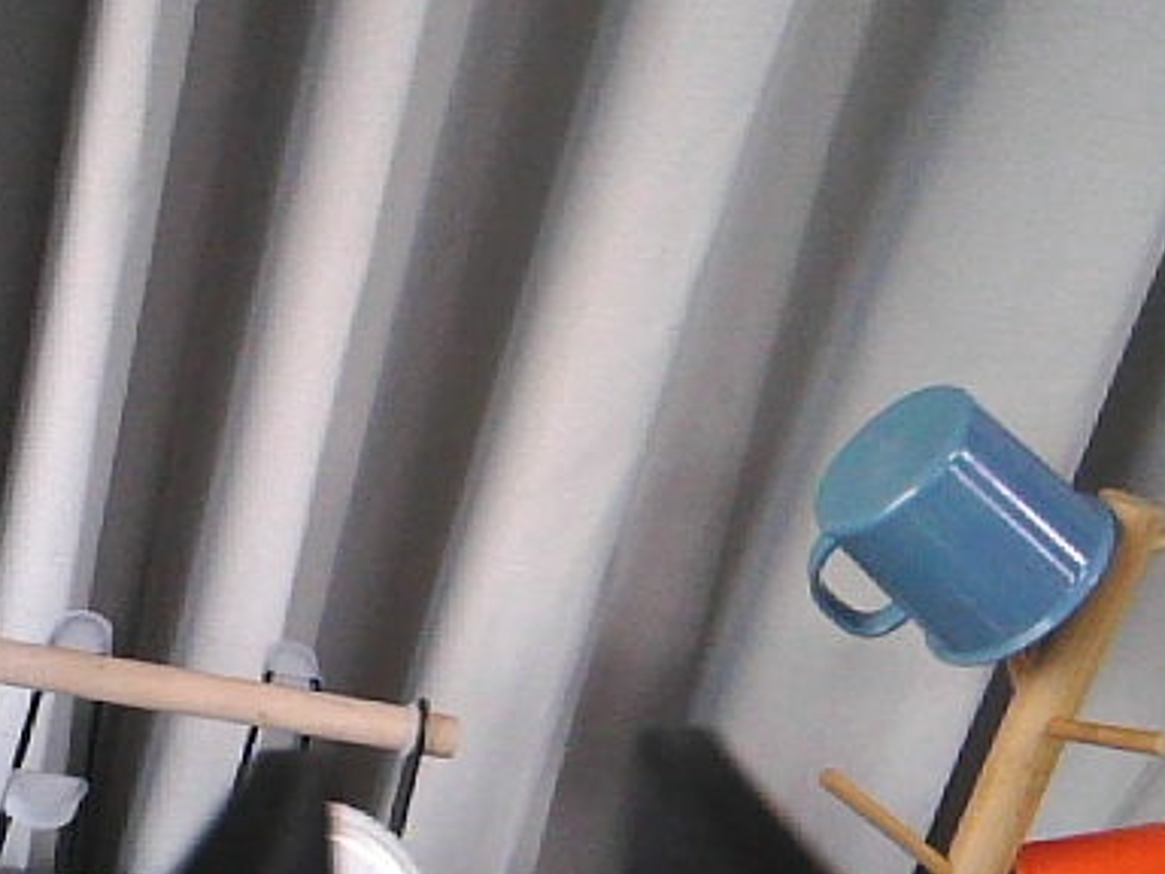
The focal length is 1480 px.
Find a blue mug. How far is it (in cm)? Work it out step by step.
Pixel: (984, 547)
Opposite edges: (836, 455), (1054, 630)
Span in pixels = √((1054 - 836)² + (630 - 455)²) = 280 px
Real span ≈ 9.0 cm
Distance = focal length · real span / span in pixels = 1480 · 9.0 / 280 = 47.6 cm
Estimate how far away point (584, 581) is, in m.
0.599
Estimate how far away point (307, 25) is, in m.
0.548
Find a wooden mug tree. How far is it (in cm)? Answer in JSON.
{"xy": [1051, 678], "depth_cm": 51.3}
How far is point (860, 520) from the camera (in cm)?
48.7
